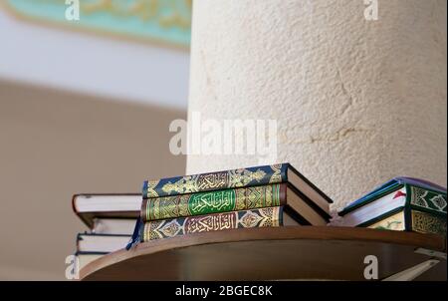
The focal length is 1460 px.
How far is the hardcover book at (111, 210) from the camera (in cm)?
215.8
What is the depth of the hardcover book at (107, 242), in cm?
214.7
